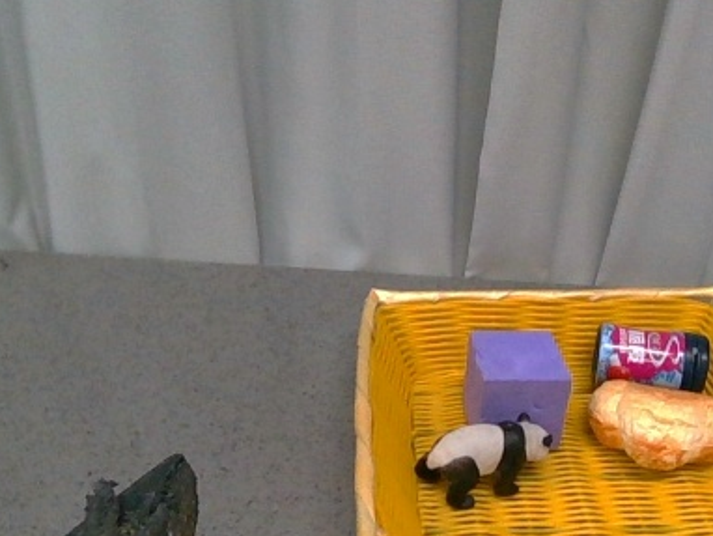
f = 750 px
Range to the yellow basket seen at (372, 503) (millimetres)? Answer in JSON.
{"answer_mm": 369}
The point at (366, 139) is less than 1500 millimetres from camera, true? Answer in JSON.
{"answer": true}
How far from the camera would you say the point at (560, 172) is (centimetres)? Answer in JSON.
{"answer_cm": 66.2}
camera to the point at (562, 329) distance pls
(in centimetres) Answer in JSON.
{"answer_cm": 57.4}
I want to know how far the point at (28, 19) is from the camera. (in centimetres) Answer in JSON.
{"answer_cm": 66.9}
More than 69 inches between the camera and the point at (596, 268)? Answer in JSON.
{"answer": false}
